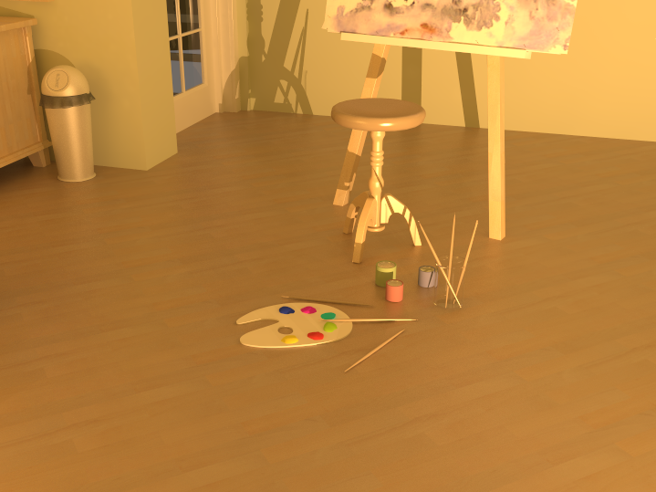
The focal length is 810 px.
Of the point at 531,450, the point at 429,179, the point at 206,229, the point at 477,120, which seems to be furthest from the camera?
the point at 477,120

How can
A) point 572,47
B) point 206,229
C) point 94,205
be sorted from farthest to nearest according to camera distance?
1. point 572,47
2. point 94,205
3. point 206,229

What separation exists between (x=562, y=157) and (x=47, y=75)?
264 centimetres

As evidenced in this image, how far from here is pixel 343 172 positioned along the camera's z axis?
11.8ft

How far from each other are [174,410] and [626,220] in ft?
7.31

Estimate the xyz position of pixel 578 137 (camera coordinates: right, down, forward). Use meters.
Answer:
(1.47, -0.63, 4.75)

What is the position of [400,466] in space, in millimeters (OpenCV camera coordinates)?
(175, 530, 1925)

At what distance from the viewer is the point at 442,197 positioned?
375cm

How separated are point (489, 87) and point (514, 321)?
1.04 m

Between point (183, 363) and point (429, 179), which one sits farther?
point (429, 179)

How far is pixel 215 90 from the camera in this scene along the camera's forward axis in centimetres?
521

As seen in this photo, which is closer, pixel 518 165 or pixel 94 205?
pixel 94 205

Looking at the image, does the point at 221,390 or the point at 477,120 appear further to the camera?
the point at 477,120

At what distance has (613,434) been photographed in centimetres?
205

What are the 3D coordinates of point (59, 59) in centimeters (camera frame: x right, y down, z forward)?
(-132, -91, 402)

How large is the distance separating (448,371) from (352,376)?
0.92 feet

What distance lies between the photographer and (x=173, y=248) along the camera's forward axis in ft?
10.4

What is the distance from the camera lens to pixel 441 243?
3.23m

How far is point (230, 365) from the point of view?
2.36m

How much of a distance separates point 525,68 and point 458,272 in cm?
249

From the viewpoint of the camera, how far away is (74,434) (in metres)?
2.04

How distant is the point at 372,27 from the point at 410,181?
0.87m

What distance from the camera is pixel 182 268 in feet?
9.81
